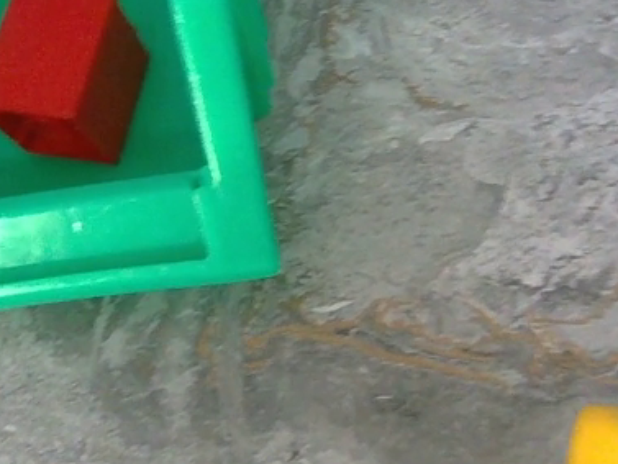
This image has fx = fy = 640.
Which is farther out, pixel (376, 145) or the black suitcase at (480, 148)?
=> Not found.
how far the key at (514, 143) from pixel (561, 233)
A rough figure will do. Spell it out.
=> Not in the image.
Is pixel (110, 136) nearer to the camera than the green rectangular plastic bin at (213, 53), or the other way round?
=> The green rectangular plastic bin at (213, 53).
